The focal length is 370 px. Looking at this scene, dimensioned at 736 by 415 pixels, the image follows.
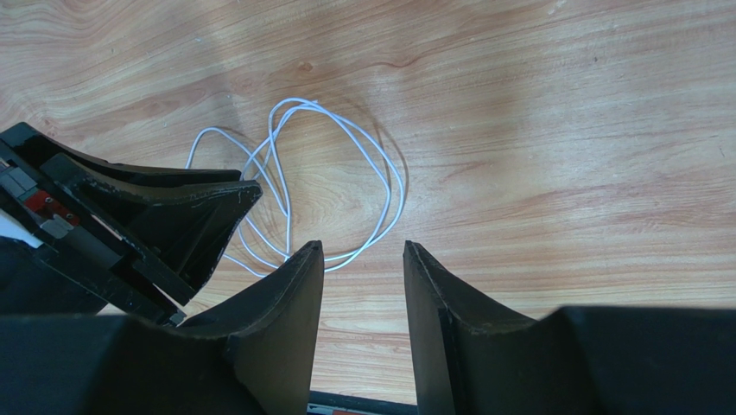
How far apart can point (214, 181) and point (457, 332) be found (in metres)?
0.210

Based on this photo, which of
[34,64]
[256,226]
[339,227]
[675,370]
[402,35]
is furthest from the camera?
[34,64]

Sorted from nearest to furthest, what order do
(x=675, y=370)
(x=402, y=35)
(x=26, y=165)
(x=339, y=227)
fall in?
(x=675, y=370)
(x=26, y=165)
(x=402, y=35)
(x=339, y=227)

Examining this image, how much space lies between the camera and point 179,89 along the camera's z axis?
265 millimetres

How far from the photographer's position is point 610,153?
0.593 ft

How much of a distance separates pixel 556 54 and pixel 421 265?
0.432 ft

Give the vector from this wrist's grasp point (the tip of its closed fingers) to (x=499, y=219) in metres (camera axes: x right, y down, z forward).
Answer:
(0.079, -0.009, 0.063)

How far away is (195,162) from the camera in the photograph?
28.5cm

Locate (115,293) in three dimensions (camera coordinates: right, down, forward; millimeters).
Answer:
(-112, 40, 166)

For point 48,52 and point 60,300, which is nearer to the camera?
point 60,300

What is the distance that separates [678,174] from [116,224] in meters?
0.257

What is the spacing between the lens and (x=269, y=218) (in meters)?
0.277

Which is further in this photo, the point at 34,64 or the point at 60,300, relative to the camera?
the point at 34,64

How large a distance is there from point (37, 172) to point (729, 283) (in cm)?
31.1

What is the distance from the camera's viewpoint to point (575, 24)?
0.167m

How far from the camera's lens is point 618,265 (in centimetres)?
19.8

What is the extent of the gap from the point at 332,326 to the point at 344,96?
0.581 feet

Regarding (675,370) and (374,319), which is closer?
(675,370)

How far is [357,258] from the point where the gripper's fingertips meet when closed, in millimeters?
113

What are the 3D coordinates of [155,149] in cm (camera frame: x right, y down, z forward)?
(-16.7, -4.5, 29.6)

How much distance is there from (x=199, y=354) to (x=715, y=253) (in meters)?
0.234

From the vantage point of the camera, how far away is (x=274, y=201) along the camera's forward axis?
0.885ft

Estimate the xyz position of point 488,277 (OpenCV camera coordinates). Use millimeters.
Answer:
(77, 45, 229)

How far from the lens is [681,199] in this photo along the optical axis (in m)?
0.177

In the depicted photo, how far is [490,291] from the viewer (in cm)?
23.2

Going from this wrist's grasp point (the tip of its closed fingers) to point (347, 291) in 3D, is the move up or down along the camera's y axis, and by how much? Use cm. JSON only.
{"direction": "down", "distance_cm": 4.7}

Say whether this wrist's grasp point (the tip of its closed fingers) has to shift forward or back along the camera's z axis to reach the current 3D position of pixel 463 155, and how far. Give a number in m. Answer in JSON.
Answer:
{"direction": "forward", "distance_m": 0.058}
